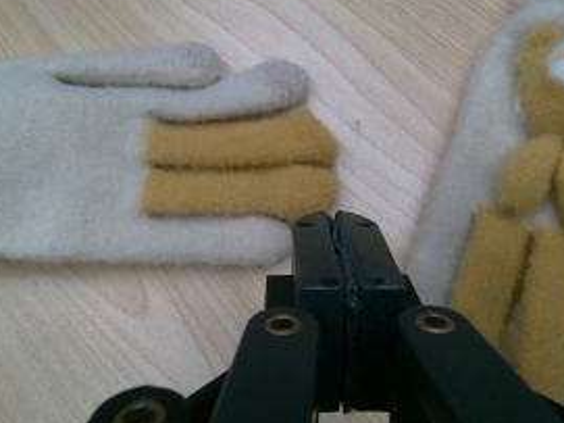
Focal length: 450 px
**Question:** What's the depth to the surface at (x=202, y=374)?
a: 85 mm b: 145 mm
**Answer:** b

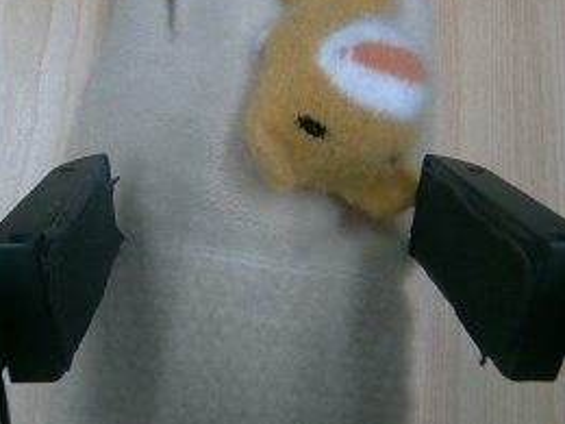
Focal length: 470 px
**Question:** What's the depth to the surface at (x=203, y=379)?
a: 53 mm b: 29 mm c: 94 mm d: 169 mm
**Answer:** c

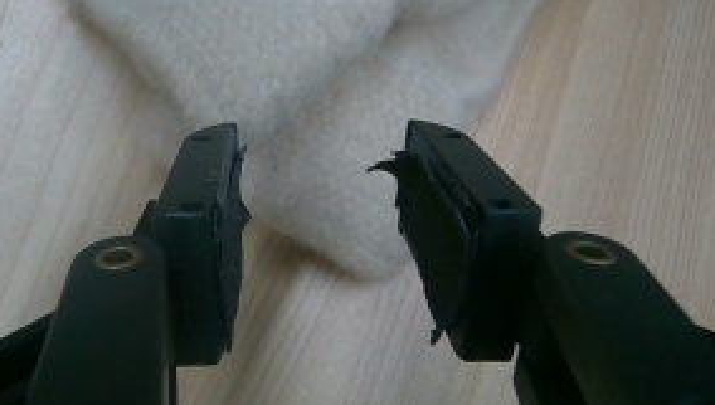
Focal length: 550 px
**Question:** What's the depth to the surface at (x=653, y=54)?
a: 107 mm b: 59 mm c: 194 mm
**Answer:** c

